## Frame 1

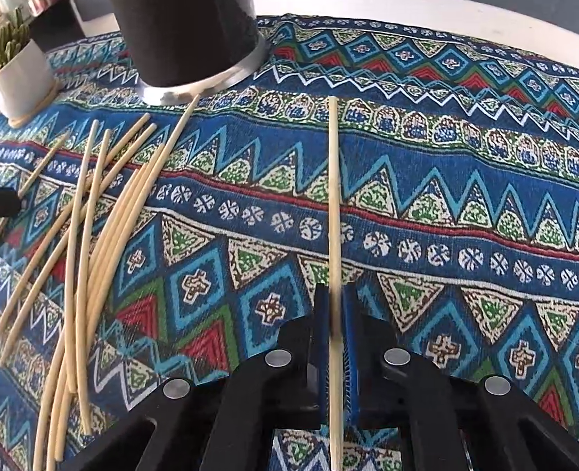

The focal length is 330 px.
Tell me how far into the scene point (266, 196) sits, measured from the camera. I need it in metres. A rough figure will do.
0.16 m
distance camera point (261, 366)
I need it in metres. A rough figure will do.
0.07 m
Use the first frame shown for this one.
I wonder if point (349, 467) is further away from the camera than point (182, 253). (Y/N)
N
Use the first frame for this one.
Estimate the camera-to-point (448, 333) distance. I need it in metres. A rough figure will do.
0.12 m
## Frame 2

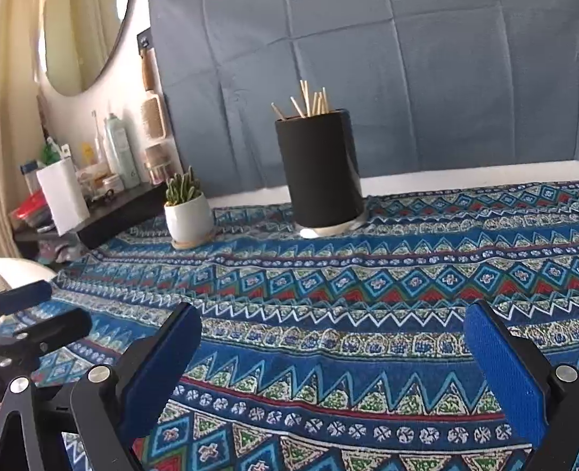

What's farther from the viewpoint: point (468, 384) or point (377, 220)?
Point (377, 220)
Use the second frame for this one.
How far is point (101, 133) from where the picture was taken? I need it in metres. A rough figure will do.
0.86 m
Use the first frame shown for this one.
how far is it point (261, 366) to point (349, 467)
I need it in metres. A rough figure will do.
0.07 m
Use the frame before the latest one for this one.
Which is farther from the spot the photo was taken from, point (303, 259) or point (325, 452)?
Point (303, 259)
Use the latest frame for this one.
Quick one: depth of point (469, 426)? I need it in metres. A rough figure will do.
0.15 m
